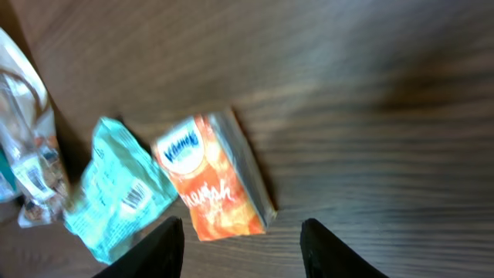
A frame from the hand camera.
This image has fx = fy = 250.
How far laterally do the gripper fingers have to travel to be aligned with the teal packet near column 127, row 193? 9 cm left
how far to strafe and how far to raise or lower to aim at the orange packet near column 203, row 154 2 cm left, 0 cm up
From the tips of the fingers, how far forward along the approach axis is the orange packet near column 203, row 154? About 5 cm
Estimate depth: the teal packet near column 127, row 193. About 19 cm
